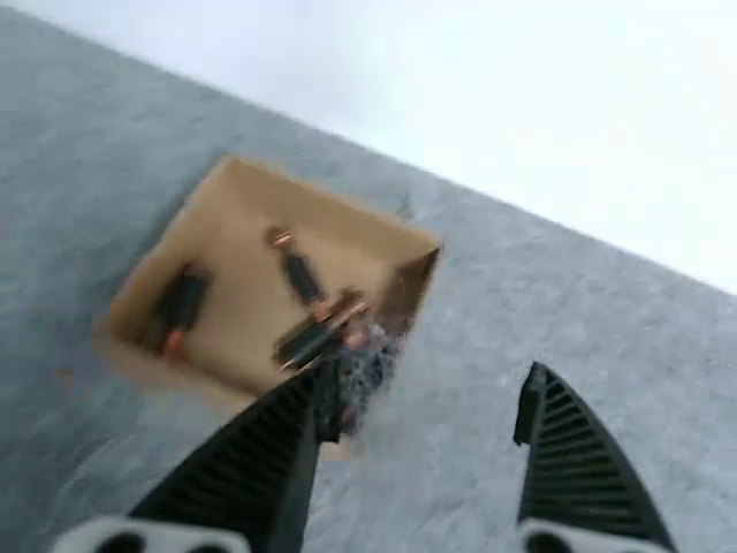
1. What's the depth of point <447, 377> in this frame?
About 35.0 cm.
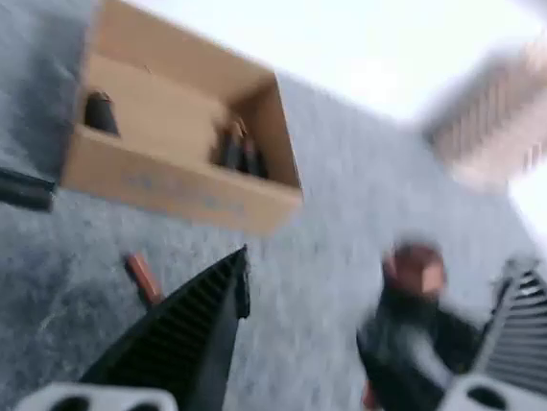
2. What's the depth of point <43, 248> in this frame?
About 23.6 cm.
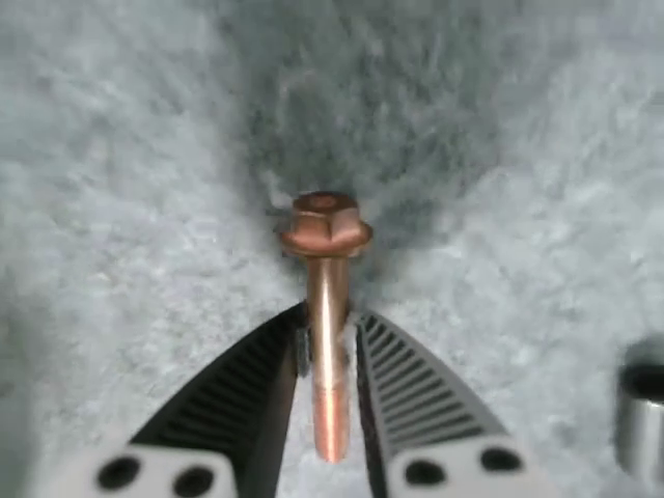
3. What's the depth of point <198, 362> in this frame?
About 13.1 cm.
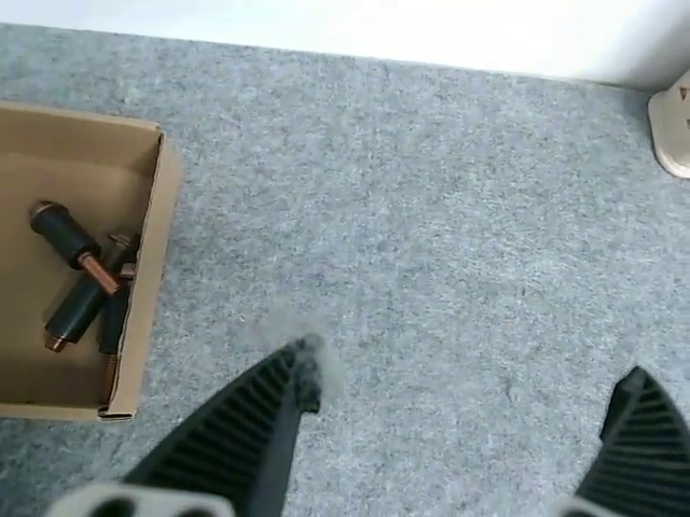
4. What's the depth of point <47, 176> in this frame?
About 29.4 cm.
